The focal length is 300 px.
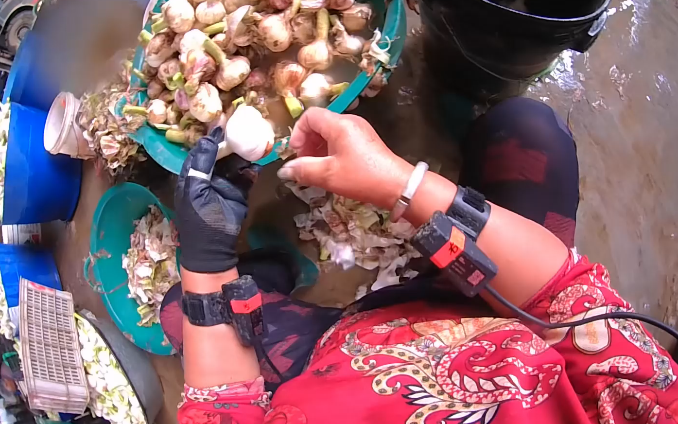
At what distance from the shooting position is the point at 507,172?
25.8 cm

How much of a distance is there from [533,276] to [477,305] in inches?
2.99

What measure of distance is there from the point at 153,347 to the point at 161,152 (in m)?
0.728

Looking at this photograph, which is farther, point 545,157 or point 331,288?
point 331,288

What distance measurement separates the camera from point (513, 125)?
25.3cm

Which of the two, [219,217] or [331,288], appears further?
[331,288]

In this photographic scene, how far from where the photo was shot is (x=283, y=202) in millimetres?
788

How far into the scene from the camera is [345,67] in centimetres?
42.1

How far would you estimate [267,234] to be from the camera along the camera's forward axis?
793 mm

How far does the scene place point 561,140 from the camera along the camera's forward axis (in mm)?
235

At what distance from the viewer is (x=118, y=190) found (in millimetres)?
789

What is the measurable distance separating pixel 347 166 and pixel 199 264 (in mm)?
181

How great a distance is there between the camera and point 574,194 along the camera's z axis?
0.802 feet

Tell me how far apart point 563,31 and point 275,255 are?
644mm

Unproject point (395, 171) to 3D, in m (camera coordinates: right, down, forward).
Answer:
(0.046, -0.033, 0.242)

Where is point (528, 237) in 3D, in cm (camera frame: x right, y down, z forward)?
(16.4, 2.7, 22.2)

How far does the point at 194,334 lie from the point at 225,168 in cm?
18.7

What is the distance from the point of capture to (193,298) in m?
0.274

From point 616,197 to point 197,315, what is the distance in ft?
3.079

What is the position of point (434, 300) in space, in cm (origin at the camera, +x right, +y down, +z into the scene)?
(10.6, 10.2, 31.5)
